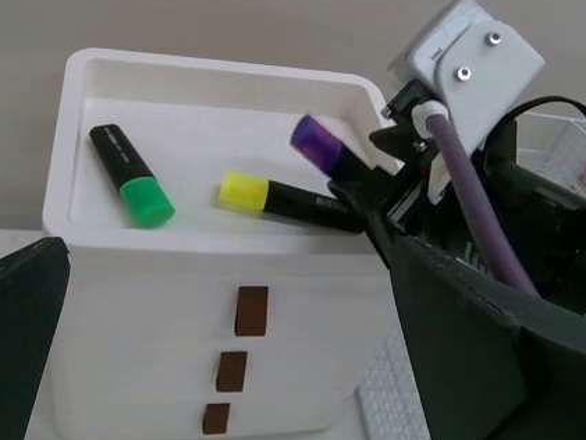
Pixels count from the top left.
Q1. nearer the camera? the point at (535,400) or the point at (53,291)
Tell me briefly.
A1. The point at (535,400).

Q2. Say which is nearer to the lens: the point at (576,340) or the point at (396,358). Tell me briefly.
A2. The point at (576,340) is closer.

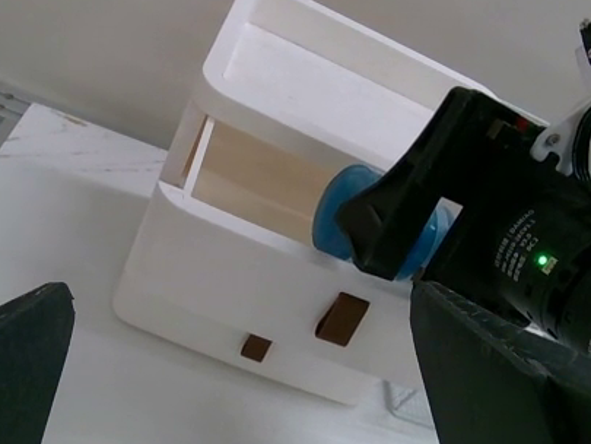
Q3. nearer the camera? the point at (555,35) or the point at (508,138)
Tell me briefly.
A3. The point at (508,138).

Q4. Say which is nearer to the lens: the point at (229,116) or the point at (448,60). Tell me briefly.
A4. The point at (229,116) is closer.

